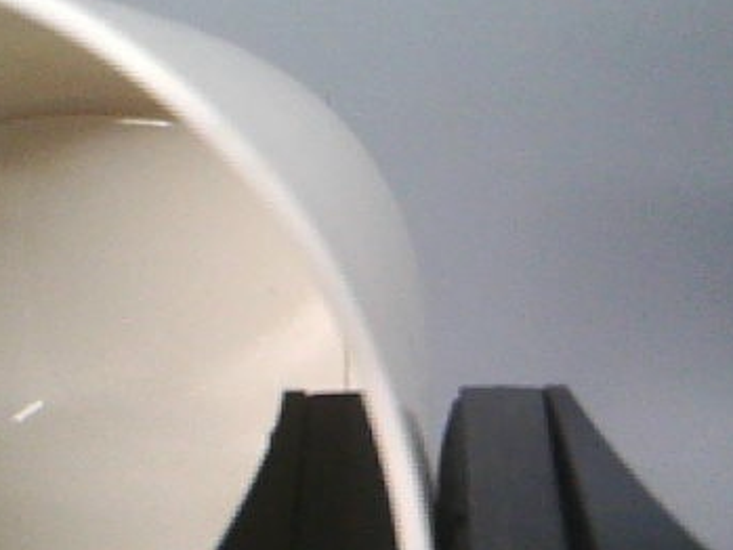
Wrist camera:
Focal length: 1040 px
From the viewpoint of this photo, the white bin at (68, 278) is 17.6 cm away.
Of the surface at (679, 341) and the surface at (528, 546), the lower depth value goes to the surface at (528, 546).
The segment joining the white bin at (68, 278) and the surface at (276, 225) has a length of 3.6 cm.
